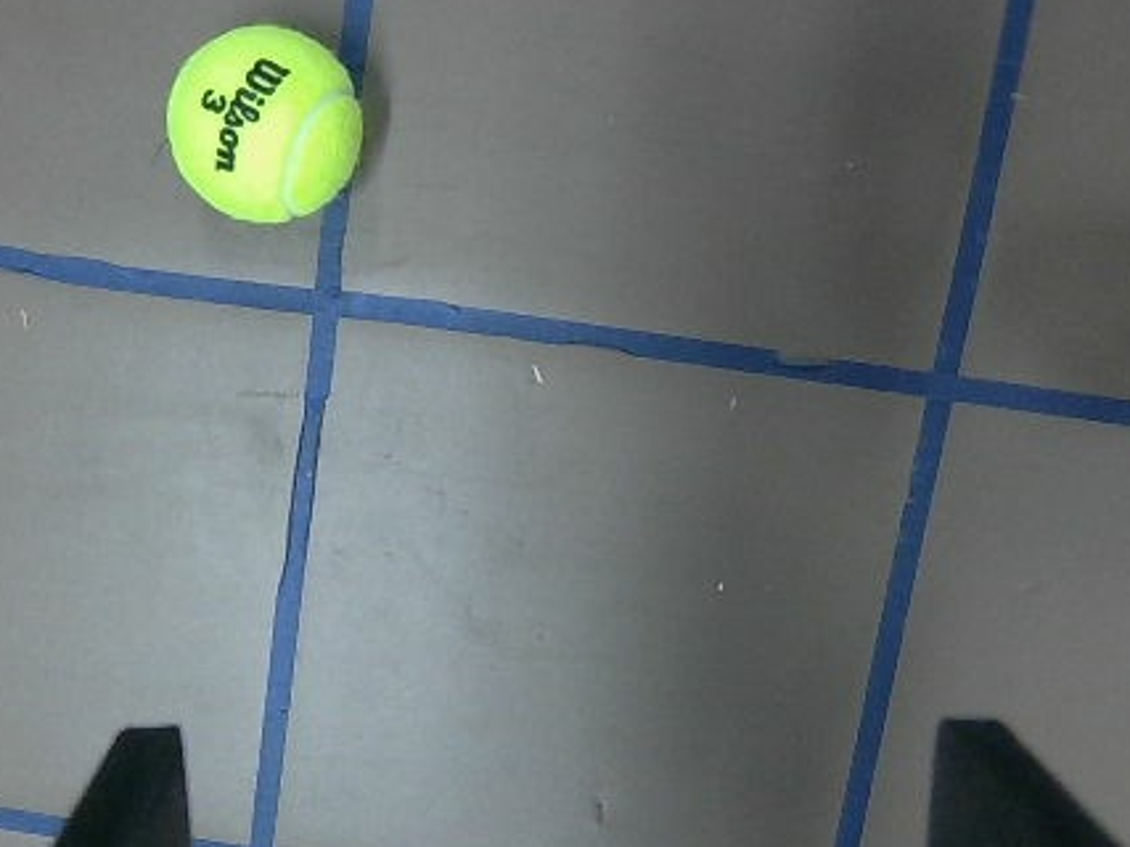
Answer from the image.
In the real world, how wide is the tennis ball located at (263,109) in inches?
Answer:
~2.6 inches
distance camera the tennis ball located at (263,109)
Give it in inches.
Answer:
~15.9 inches
